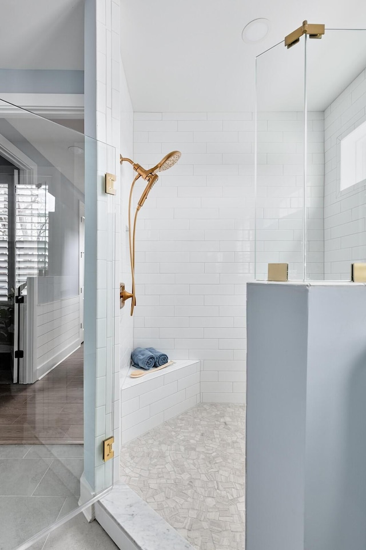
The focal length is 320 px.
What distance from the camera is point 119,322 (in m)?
1.58

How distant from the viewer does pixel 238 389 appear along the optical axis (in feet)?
8.95

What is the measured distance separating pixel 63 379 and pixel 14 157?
90 cm

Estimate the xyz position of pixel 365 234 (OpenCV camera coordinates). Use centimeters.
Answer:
(48, -11, 83)

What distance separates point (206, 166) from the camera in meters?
2.75

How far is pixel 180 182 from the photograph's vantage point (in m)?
2.75

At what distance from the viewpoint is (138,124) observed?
108 inches

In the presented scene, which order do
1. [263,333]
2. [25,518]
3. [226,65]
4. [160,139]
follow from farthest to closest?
1. [160,139]
2. [226,65]
3. [25,518]
4. [263,333]

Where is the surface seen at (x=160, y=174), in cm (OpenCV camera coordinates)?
(-19, -87, 274)

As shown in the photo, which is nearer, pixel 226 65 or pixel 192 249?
pixel 226 65

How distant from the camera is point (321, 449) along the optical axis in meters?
0.76

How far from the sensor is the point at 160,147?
2740mm

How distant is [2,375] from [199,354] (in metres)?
1.86

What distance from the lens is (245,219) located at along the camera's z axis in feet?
9.05

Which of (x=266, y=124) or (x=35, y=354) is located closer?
(x=266, y=124)

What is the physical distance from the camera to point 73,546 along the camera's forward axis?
1254 mm

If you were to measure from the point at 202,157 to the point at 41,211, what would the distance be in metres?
1.85

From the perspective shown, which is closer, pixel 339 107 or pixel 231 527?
pixel 339 107

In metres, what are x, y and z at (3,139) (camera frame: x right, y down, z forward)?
(-0.60, -0.46, 1.07)

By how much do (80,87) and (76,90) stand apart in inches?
1.4

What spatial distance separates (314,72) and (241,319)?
2.12 meters

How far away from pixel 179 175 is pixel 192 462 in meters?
2.14

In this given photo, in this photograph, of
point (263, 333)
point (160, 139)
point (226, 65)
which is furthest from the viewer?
point (160, 139)
